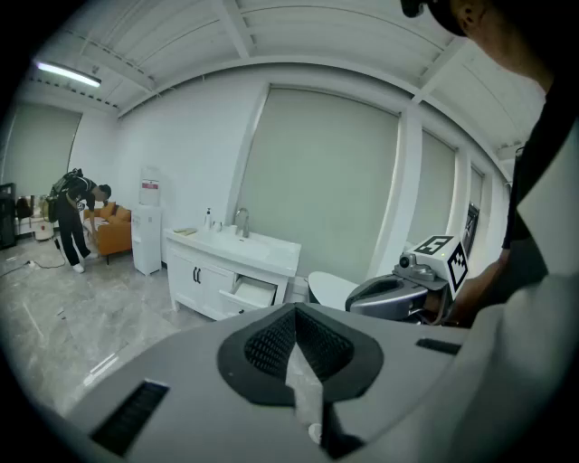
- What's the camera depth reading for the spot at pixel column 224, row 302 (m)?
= 0.68
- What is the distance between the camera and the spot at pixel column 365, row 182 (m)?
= 1.24
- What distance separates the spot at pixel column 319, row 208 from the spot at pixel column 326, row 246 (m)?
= 0.39
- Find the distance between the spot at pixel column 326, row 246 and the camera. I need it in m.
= 1.37
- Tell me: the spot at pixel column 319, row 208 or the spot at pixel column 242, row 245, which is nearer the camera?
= spot at pixel column 242, row 245
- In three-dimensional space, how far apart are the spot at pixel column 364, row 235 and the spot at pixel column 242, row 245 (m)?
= 1.20
